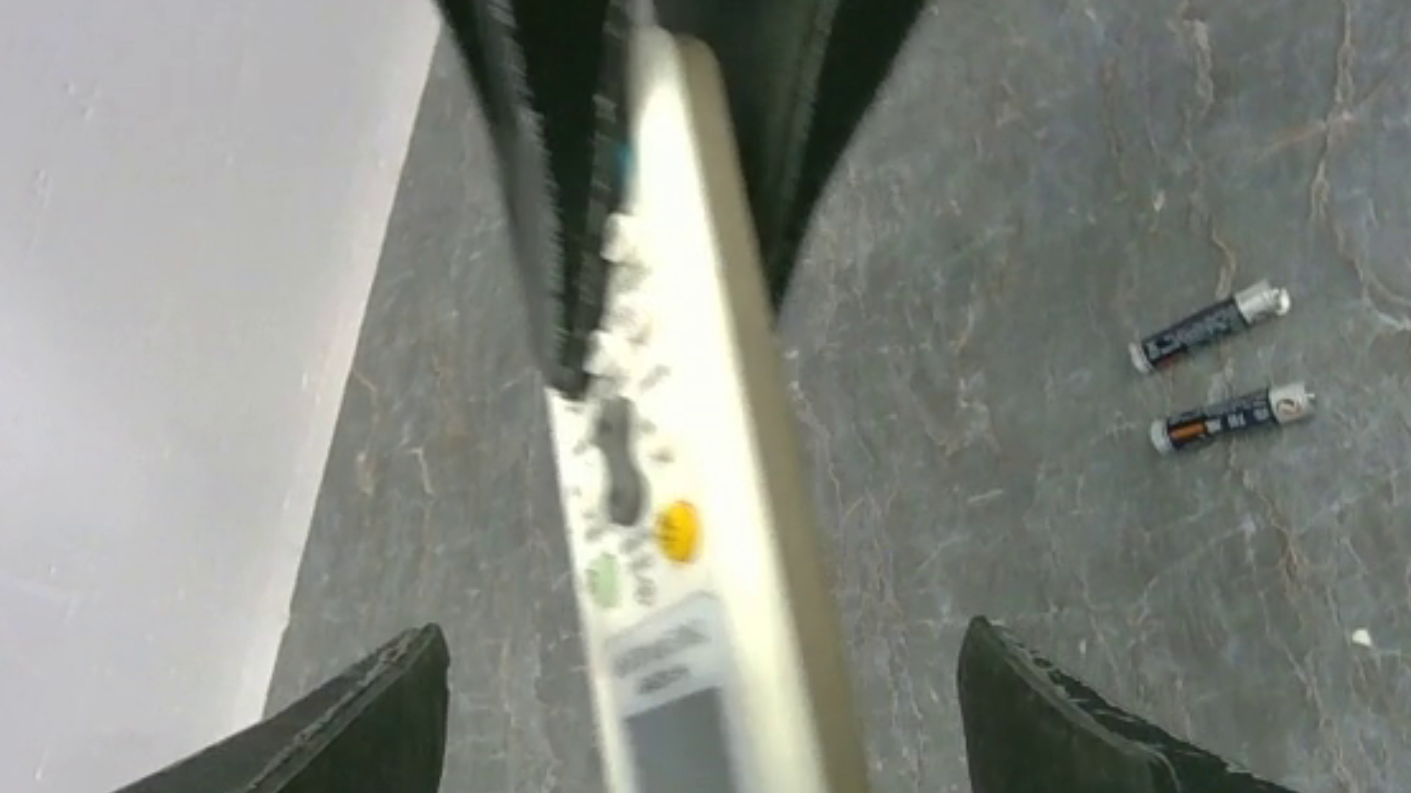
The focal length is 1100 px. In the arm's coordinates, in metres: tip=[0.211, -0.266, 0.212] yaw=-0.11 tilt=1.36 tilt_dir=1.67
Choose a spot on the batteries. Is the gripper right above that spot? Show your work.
Batteries: at (1231, 420)
Where the gripper would land: (704, 658)
Gap right in the picture ≈ 0.020 m
Gap up in the picture ≈ 0.102 m
Picture right, in the arm's axes = (cos(yaw), sin(yaw)) = (cos(-0.11), sin(-0.11)) = (0.994, -0.110)
Picture up, in the arm's axes = (-sin(yaw), cos(yaw)) = (0.110, 0.994)
Move = gap right · picture right + gap up · picture up = 0.020 · (0.994, -0.110) + 0.102 · (0.110, 0.994) = (0.031, 0.099) m
New position = tip + move = (0.211, -0.266) + (0.031, 0.099) = (0.242, -0.167) m
Distance to move = √(0.031² + 0.099²) = 0.104 m
Lined up (within 0.02 m)? 0.104 ≥ 0.02, so no
